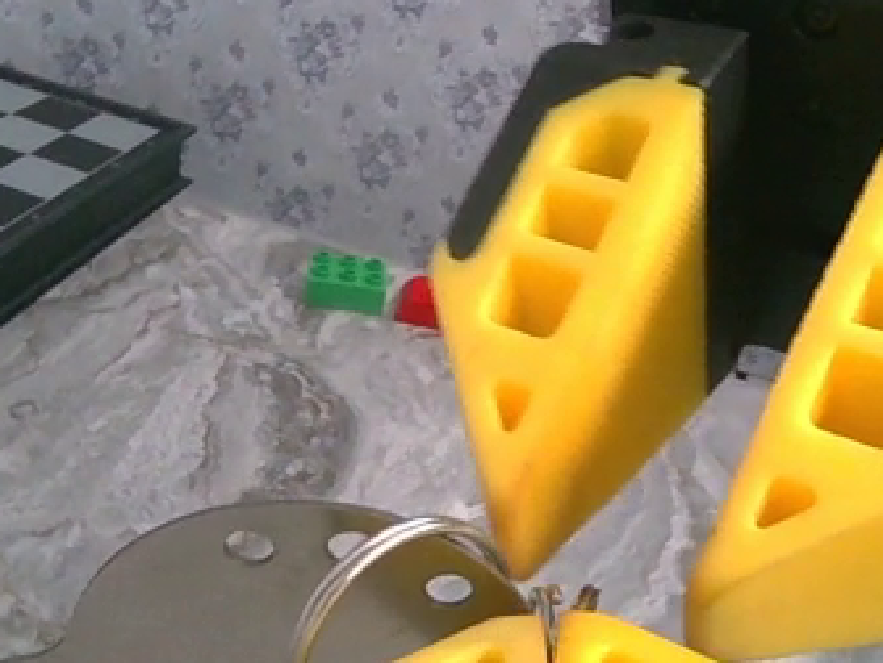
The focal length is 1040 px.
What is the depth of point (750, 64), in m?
0.150
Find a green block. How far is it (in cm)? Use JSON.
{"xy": [345, 282], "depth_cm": 62.7}
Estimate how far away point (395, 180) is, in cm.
75.3
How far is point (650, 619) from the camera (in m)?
0.482
